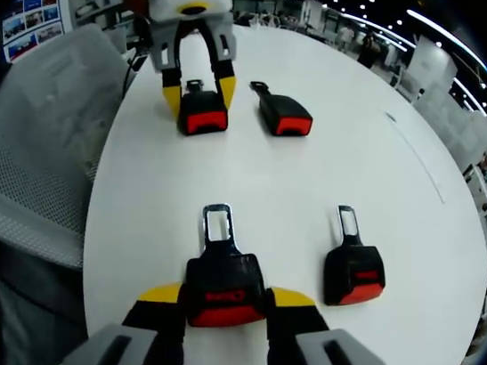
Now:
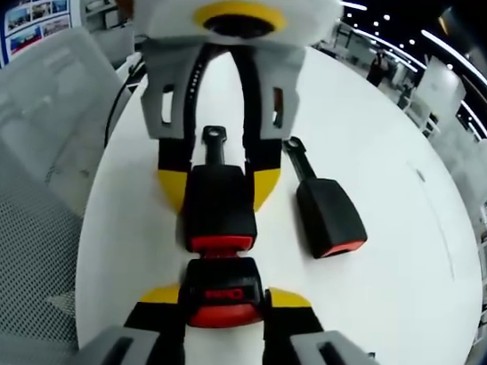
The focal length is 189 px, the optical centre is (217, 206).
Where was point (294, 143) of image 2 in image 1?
[259, 84]
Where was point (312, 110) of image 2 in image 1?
[279, 69]
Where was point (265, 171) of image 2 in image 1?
[226, 78]
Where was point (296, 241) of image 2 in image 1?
[261, 131]
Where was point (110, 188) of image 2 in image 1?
[128, 118]
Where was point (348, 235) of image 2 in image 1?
[295, 112]
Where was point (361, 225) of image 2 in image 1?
[307, 112]
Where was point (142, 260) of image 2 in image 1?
[150, 145]
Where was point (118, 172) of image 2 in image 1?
[133, 110]
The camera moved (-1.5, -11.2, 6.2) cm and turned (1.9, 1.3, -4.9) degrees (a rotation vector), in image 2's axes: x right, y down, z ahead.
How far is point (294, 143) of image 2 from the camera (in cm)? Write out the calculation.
Match in image 1: (259, 84)
Lens distortion: too large to triangulate
Depth by eye: about 21.1 cm
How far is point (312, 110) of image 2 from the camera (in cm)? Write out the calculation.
Match in image 1: (279, 69)
Lens distortion: too large to triangulate
Depth by eye: about 28.0 cm
